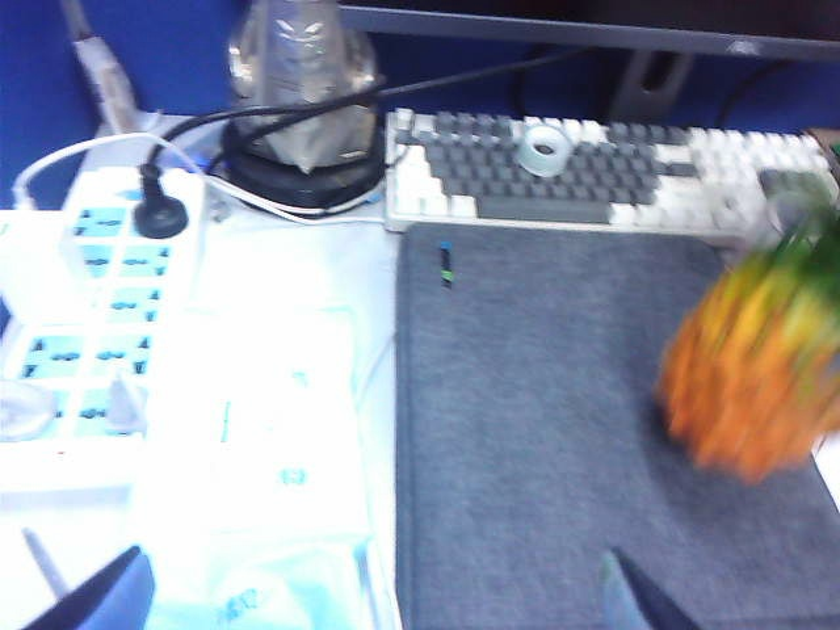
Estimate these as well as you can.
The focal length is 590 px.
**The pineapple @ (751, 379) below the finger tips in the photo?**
No.

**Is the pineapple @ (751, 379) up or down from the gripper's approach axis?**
To aim directly at the pineapple @ (751, 379), the end effector must shift, in its own frame, down.

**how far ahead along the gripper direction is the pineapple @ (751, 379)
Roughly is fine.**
19 cm more.

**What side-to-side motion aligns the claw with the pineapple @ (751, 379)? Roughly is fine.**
17 cm to the right to line up with the pineapple @ (751, 379).

